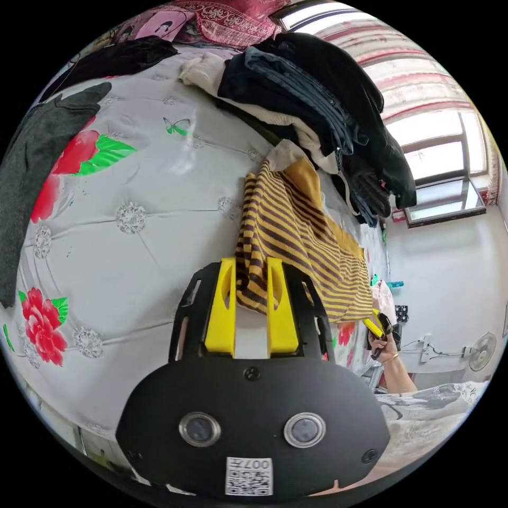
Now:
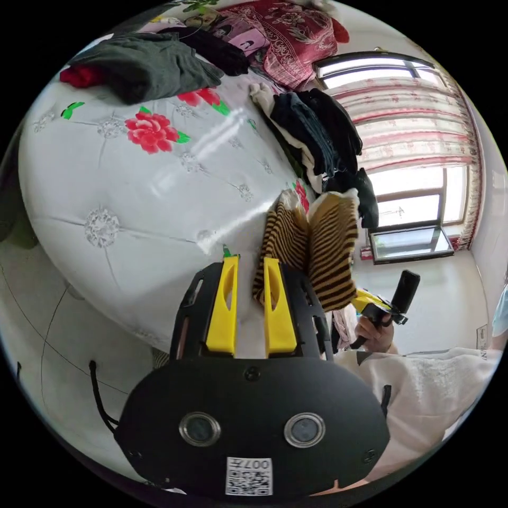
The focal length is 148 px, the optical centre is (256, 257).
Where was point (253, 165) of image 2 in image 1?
[194, 233]
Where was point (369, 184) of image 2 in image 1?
[398, 149]
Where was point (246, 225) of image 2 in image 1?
hidden
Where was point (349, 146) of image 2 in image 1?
[368, 103]
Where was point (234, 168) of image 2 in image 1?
[151, 284]
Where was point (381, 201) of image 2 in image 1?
[404, 153]
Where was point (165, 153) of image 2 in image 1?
[69, 354]
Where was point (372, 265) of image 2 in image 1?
[407, 228]
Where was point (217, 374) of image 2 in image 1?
on the gripper
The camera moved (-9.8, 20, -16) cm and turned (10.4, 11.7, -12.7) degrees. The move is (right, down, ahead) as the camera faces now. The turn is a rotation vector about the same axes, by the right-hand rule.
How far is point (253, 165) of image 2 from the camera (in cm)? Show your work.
Match in image 1: (194, 233)
Lens distortion: too large to triangulate
Depth ≈ 31.6 cm
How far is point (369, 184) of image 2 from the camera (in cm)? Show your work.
Match in image 1: (398, 149)
Lens distortion: too large to triangulate
Depth ≈ 67.1 cm
